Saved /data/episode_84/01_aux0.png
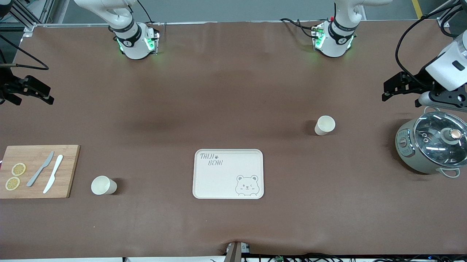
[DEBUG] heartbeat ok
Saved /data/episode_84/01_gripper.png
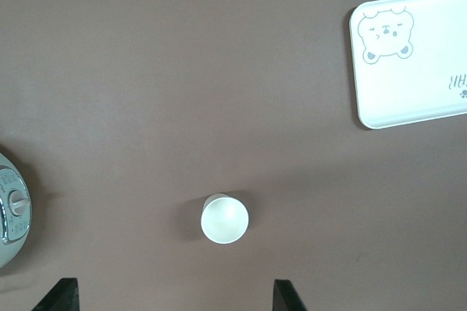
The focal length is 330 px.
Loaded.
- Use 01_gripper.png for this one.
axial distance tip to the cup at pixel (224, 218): 0.38 m
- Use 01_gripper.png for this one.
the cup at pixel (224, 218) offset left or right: right 0.06 m
